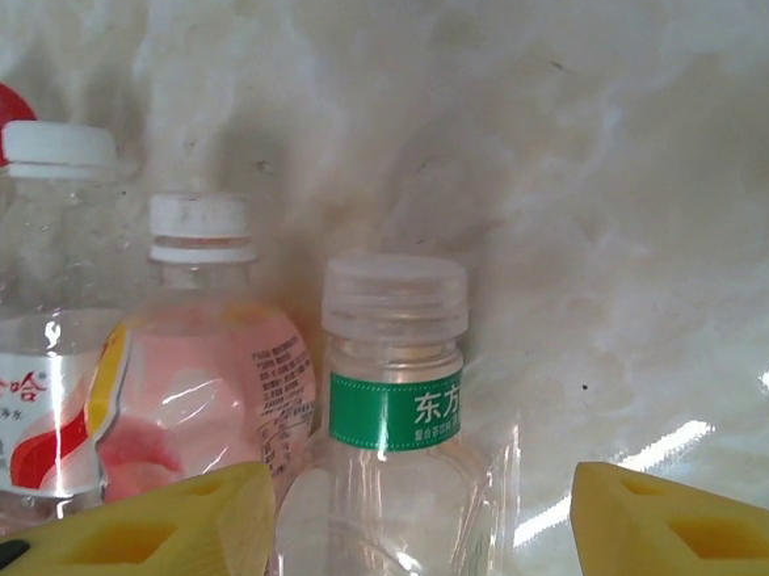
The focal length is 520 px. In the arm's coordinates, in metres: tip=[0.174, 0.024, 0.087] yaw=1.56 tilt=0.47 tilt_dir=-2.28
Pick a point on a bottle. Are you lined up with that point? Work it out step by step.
Bottle: at (383, 518)
Going straight down, the gripper lands at: (511, 363)
Offset right in the image ≈ -0.046 m
Offset up in the image ≈ -0.066 m
Image right, in the arm's axes = (cos(yaw), sin(yaw)) = (cos(1.56), sin(1.56)) = (0.011, 1.000)
Image up, in the arm's axes = (-sin(yaw), cos(yaw)) = (-1.000, 0.011)
Move = offset right × image right + offset up × image up = -0.046 × (0.011, 1.000) + (-0.066) × (-1.000, 0.011) = (0.065, -0.047) m
New position = tip + move = (0.174, 0.024) + (0.065, -0.047) = (0.239, -0.023) m
Distance to move = √(0.065² + (-0.047)²) = 0.080 m
Lined up (within 0.02 m)? 0.080 ≥ 0.02, so no
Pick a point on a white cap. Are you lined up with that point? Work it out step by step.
White cap: at (407, 299)
Going straight down, the gripper lands at: (511, 363)
Offset right in the image ≈ -0.018 m
Offset up in the image ≈ 0.027 m
Image right, in the arm's axes = (cos(yaw), sin(yaw)) = (cos(1.56), sin(1.56)) = (0.011, 1.000)
Image up, in the arm's axes = (-sin(yaw), cos(yaw)) = (-1.000, 0.011)
Move = offset right × image right + offset up × image up = -0.018 × (0.011, 1.000) + 0.027 × (-1.000, 0.011) = (-0.027, -0.018) m
New position = tip + move = (0.174, 0.024) + (-0.027, -0.018) = (0.147, 0.006) m
Distance to move = √((-0.027)² + (-0.018)²) = 0.032 m
Lined up (within 0.02 m)? 0.032 ≥ 0.02, so no
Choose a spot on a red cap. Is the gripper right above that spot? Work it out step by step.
Red cap: at (13, 105)
Going straight down, the gripper lands at: (511, 363)
Offset right in the image ≈ -0.182 m
Offset up in the image ≈ 0.088 m
Image right, in the arm's axes = (cos(yaw), sin(yaw)) = (cos(1.56), sin(1.56)) = (0.011, 1.000)
Image up, in the arm's axes = (-sin(yaw), cos(yaw)) = (-1.000, 0.011)
Move = offset right × image right + offset up × image up = -0.182 × (0.011, 1.000) + 0.088 × (-1.000, 0.011) = (-0.090, -0.181) m
New position = tip + move = (0.174, 0.024) + (-0.090, -0.181) = (0.084, -0.157) m
Distance to move = √((-0.090)² + (-0.181)²) = 0.202 m
Lined up (within 0.02 m)? 0.202 ≥ 0.02, so no
